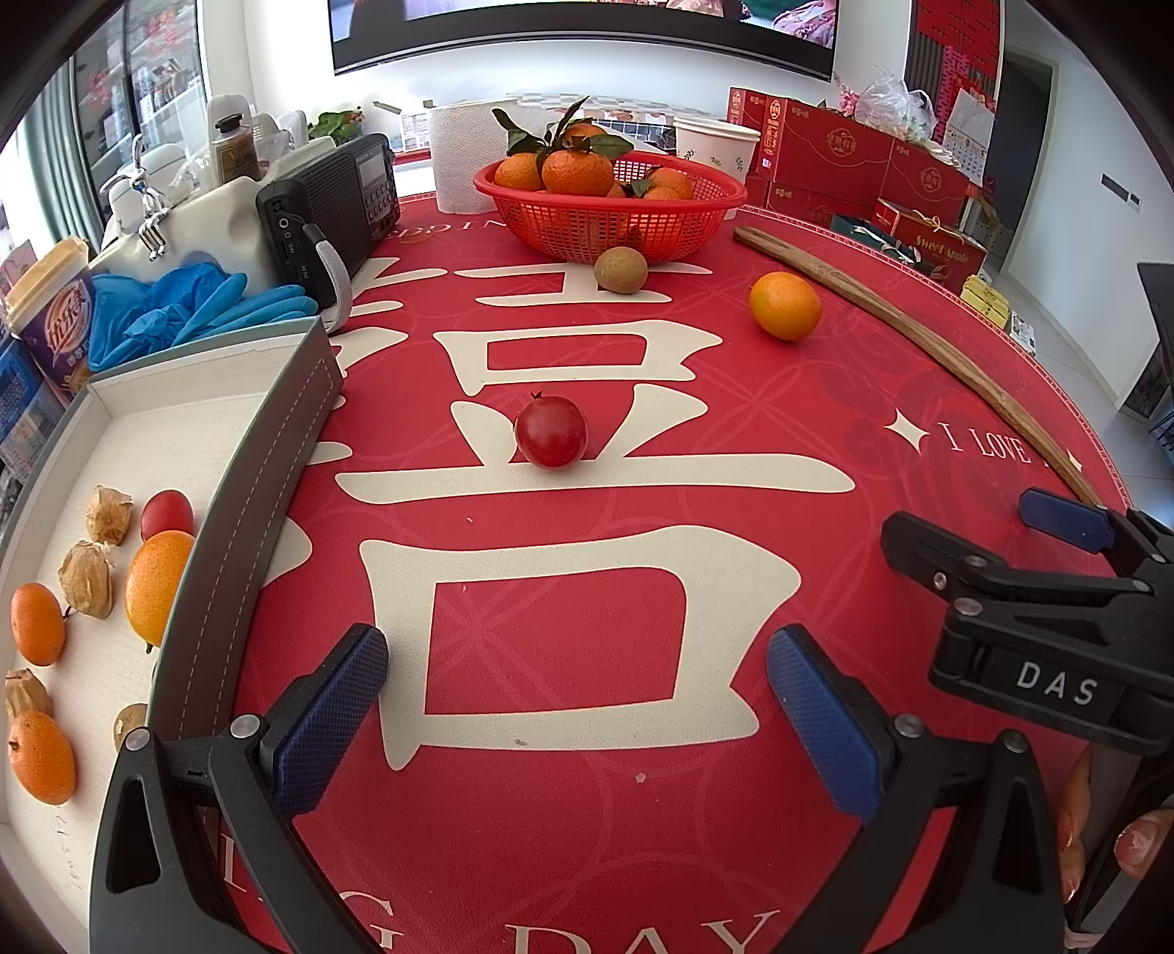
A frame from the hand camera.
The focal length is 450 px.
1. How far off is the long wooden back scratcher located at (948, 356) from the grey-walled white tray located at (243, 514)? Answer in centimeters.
35.1 centimeters
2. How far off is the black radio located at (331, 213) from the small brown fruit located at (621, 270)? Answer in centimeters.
17.4 centimeters
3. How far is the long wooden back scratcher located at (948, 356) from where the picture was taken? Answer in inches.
7.7 inches
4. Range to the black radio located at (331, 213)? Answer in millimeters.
195 millimeters
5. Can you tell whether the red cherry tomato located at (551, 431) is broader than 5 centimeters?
No
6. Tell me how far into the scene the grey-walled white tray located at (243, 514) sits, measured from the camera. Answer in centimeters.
10.8 centimeters
